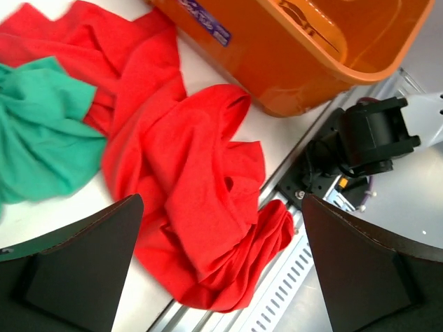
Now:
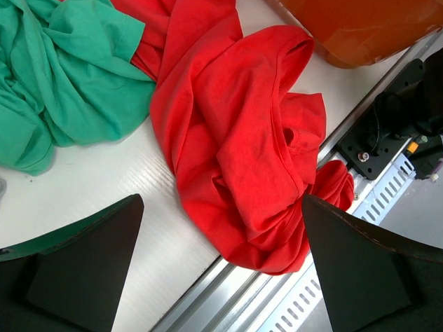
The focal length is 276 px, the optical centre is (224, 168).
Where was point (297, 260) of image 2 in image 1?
[245, 297]
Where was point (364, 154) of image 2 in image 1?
[301, 192]
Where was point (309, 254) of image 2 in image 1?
[258, 289]
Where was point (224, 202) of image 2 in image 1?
[174, 247]
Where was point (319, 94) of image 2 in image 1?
[258, 142]
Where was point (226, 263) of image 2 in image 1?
[180, 304]
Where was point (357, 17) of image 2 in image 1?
[281, 81]
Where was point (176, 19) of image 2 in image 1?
[125, 83]
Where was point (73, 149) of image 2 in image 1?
[23, 205]
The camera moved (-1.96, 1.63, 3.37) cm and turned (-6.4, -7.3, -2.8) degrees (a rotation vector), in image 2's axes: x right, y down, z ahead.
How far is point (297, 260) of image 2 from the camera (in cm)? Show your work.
Match in image 1: (245, 297)
Lens distortion: small
Without the rotation = (245, 297) rotated by (6.4, 7.3, 2.8) degrees = (274, 265)
Shift in x = 274 - 297 = -23 px
Pixels from centre = 274 - 224 = 50 px
Depth = (focal length * move right - pixels from centre * move ahead) / shift = (276 * (-1.96) - 50 * 3.37) / (-23) = (-540.96 - 168.5) / (-23) = -709.46 / (-23) = 30.8 cm
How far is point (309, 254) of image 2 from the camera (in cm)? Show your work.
Match in image 1: (258, 289)
Lens distortion: small
Without the rotation = (258, 289) rotated by (6.4, 7.3, 2.8) degrees = (287, 258)
Shift in x = 287 - 309 = -22 px
Pixels from centre = 287 - 224 = 63 px
Depth = (focal length * move right - pixels from centre * move ahead) / shift = (276 * (-1.96) - 63 * 3.37) / (-22) = (-540.96 - 212.31) / (-22) = -753.27 / (-22) = 34.2 cm
